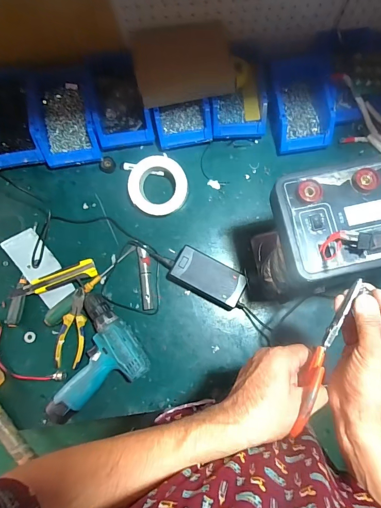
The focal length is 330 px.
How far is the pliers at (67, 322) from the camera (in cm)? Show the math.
Edges: (84, 290), (71, 368)
Actual size across the view ≈ 15.3 cm
Apparent size = √((84 − 71)² + (368 − 290)²) = 79 px
Depth = focal length × actual size ÷ apparent size = 330 × 15.3 ÷ 79 = 63.9 cm
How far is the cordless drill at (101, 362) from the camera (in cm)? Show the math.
Edges: (101, 296), (56, 423)
Actual size across the view ≈ 26.0 cm
Apparent size = √((101 − 56)² + (423 − 296)²) = 135 px
Depth = focal length × actual size ÷ apparent size = 330 × 26.0 ÷ 135 = 63.6 cm
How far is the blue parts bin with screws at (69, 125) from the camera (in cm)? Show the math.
Edges: (50, 71), (72, 165)
Actual size across the view ≈ 20.5 cm
Apparent size = √((72 − 50)² + (165 − 71)²) = 97 px
Depth = focal length × actual size ÷ apparent size = 330 × 20.5 ÷ 97 = 69.7 cm
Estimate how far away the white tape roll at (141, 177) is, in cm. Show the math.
Edges: (157, 155), (157, 216)
Actual size across the view ≈ 12.7 cm
Apparent size = 216 − 155 = 61 px
Depth = focal length × actual size ÷ apparent size = 330 × 12.7 ÷ 61 = 68.7 cm
